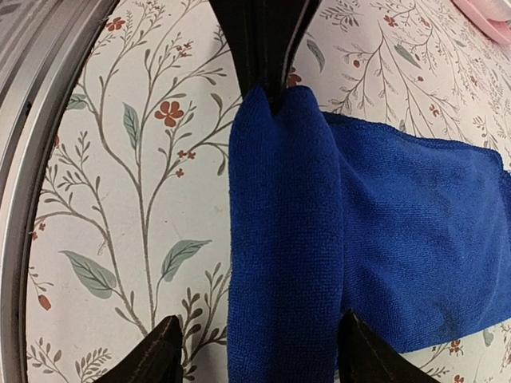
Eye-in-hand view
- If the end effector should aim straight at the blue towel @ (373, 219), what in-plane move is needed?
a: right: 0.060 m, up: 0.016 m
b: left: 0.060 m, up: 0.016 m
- a: right: 0.060 m, up: 0.016 m
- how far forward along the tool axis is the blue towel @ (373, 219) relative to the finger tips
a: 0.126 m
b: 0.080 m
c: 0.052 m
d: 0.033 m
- c: 0.052 m
